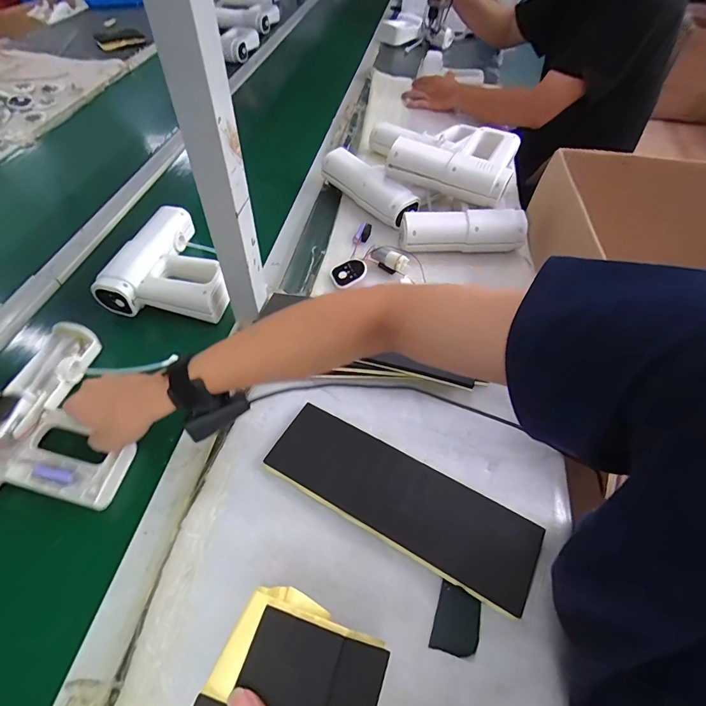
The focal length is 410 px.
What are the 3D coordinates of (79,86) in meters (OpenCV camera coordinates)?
(-0.759, -0.739, 1.127)

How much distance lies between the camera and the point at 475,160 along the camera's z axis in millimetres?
704

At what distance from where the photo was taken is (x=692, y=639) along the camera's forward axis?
0.207m

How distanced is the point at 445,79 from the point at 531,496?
1160 mm

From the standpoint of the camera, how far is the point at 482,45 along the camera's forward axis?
144.4 cm

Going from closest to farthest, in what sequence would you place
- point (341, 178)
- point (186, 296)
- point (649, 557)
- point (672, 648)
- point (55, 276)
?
1. point (672, 648)
2. point (649, 557)
3. point (186, 296)
4. point (55, 276)
5. point (341, 178)

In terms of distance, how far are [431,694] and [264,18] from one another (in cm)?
200.9

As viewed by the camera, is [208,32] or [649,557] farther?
[208,32]

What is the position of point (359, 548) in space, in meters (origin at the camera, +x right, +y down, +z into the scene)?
(0.007, 0.197, 0.408)

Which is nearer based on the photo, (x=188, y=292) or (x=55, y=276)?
(x=188, y=292)

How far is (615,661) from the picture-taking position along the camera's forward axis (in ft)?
0.859

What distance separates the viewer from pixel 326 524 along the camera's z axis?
1.352 feet

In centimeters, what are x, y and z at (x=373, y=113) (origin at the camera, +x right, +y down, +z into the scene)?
(6.2, -71.9, 121.6)

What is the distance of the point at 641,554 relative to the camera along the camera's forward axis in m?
0.248

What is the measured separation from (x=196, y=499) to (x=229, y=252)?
286 millimetres

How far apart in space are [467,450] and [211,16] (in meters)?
0.491

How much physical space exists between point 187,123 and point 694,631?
514 millimetres

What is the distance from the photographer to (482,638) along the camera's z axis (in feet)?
1.225

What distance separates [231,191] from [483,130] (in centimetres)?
60.0

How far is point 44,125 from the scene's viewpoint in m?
0.996

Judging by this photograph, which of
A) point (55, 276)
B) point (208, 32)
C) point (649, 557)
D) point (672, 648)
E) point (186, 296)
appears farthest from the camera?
point (55, 276)

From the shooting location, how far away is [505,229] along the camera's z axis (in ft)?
2.245

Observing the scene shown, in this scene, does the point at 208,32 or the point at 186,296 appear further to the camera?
the point at 186,296
